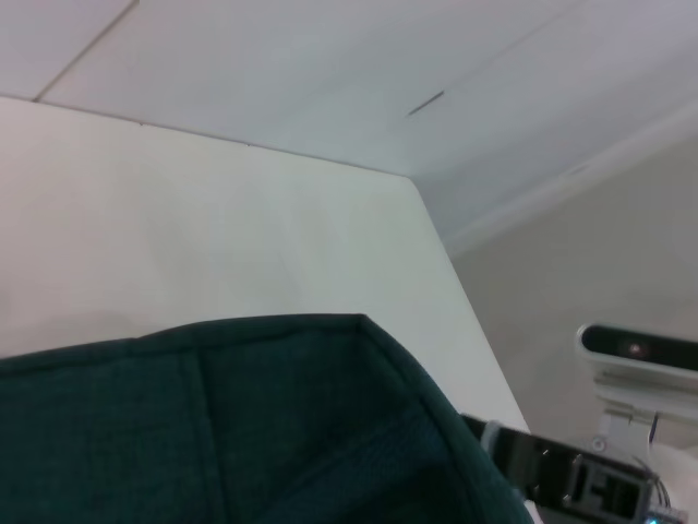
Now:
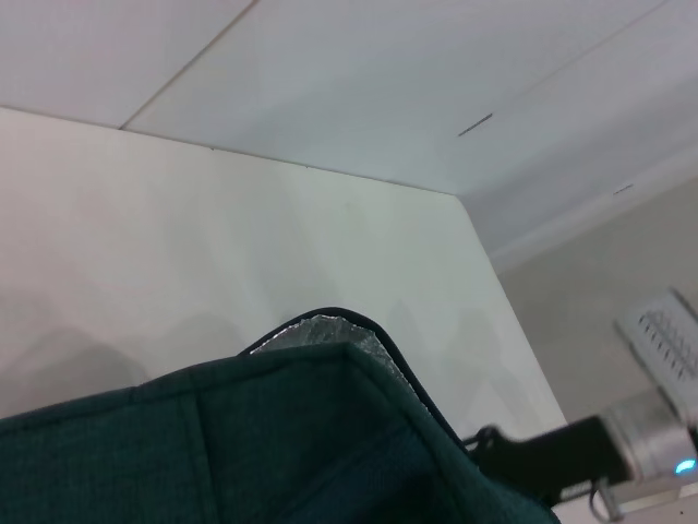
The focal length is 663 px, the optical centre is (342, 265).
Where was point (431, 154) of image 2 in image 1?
[381, 134]
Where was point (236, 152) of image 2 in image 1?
[169, 128]
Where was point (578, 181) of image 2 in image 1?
[531, 163]
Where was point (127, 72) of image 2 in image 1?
[35, 36]
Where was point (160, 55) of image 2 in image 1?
[73, 17]
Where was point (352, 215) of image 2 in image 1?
[298, 197]
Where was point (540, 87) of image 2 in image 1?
[492, 65]
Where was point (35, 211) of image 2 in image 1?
out of view
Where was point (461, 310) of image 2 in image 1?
[413, 295]
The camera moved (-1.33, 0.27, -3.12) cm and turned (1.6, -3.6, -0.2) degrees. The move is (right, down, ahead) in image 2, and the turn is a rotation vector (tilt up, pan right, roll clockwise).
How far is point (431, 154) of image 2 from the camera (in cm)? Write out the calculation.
Match in image 1: (381, 134)
Lens distortion: small
Without the rotation = (381, 134) rotated by (-1.6, 3.6, 0.2) degrees = (423, 153)
Disparity in x = 423 - 431 = -8 px, too small to triangulate
Depth by eye ≈ 76.7 cm
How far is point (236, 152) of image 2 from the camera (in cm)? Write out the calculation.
Match in image 1: (169, 128)
Lens distortion: small
Without the rotation = (169, 128) rotated by (-1.6, 3.6, 0.2) degrees = (214, 148)
Disparity in x = 214 - 236 = -22 px
Pixels from centre = 214 - 342 = -128 px
Depth = (focal length × move right - pixels from centre × move ahead) / disparity = (663 × (-1.33) - (-128) × (-3.12)) / (-22) = (-881.79 - 399.36) / (-22) = -1281.15 / (-22) = 58.2 cm
